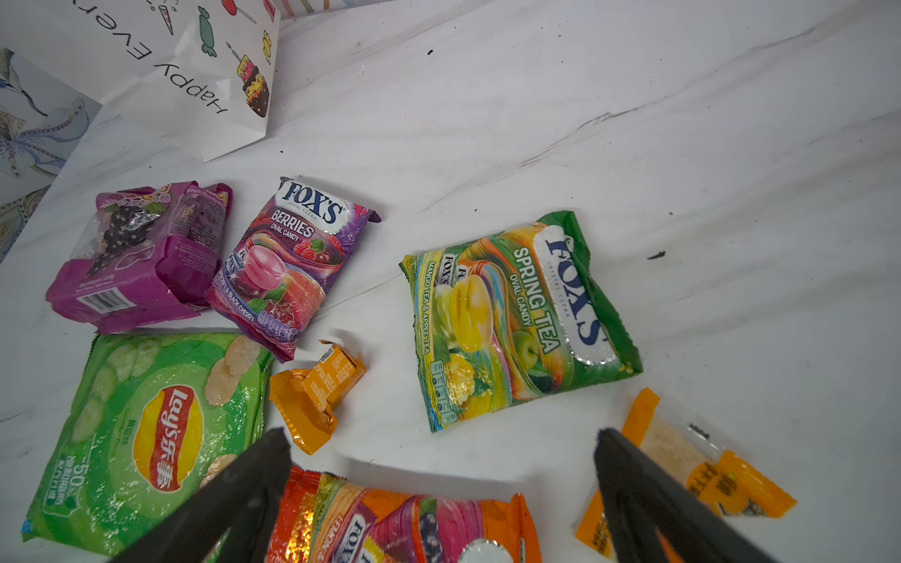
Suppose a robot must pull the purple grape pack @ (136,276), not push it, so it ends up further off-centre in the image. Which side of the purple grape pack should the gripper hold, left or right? left
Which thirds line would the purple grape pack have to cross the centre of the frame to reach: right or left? right
